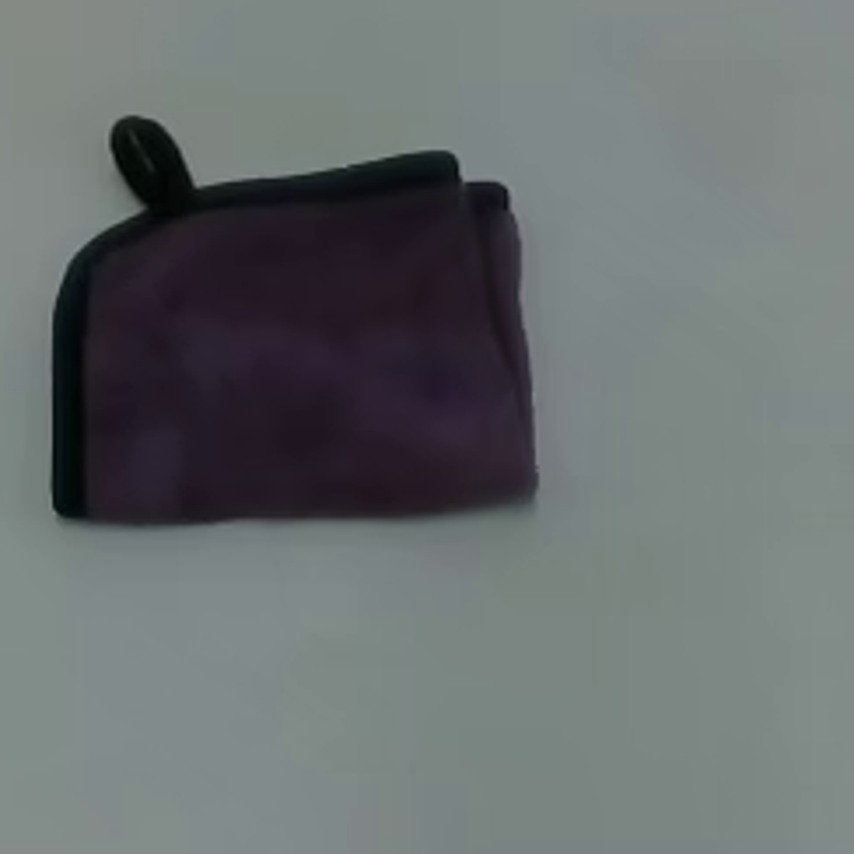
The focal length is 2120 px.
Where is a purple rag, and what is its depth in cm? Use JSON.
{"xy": [295, 348], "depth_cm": 57.5}
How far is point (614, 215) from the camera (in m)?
0.616
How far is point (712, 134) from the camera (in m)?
0.633
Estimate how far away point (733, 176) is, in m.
0.624
